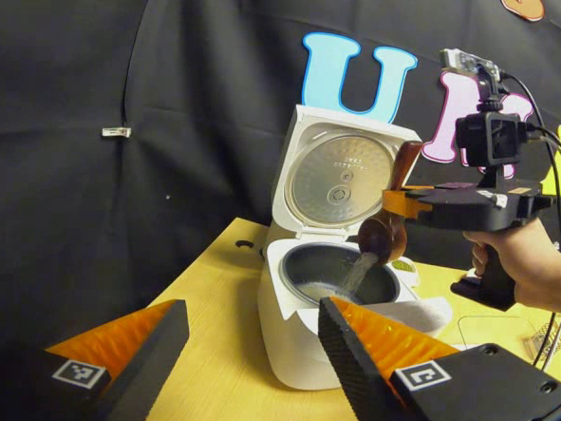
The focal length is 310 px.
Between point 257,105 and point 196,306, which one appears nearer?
point 196,306

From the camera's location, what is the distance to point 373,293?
1.692ft

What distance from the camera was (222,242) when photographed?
0.774 metres

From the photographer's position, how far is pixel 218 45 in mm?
720

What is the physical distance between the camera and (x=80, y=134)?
0.641 m

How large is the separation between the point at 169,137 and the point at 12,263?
61.9cm

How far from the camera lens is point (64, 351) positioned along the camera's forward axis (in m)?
0.082

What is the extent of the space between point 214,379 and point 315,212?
366 mm

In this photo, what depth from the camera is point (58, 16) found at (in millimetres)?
406

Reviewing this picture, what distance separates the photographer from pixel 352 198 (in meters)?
0.543

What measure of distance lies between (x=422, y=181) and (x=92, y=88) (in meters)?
0.976

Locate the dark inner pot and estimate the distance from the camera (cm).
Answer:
(320, 269), 57.9 cm

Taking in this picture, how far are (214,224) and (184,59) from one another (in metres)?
0.597

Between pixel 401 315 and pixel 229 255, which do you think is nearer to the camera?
pixel 401 315

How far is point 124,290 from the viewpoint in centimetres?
100.5

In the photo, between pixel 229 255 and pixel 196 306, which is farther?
pixel 229 255

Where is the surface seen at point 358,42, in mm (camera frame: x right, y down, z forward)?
(229, -511, 696)

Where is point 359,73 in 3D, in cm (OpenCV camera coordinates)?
(22.6, -41.4, 73.3)
